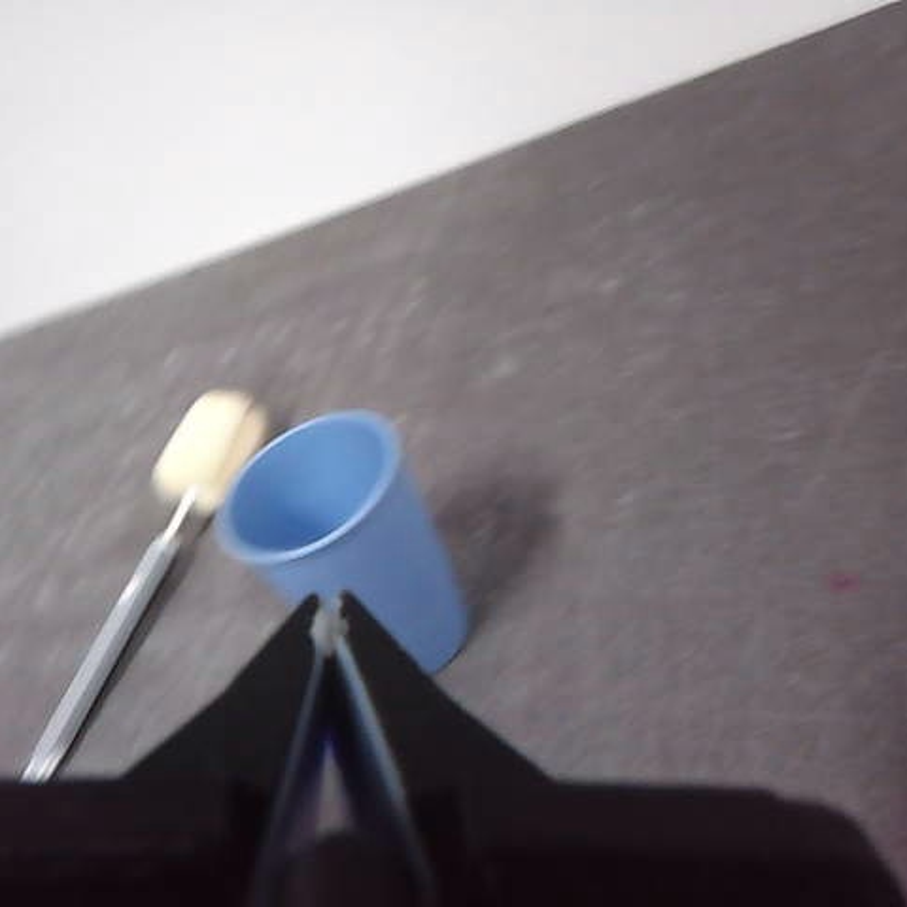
How far are the tips of the gripper jaws from the handle (cm)? Format: JSON

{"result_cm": 37.3}

In the direction the gripper is pointing, how far off is the cup (cm)? Format: JSON

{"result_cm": 24.4}

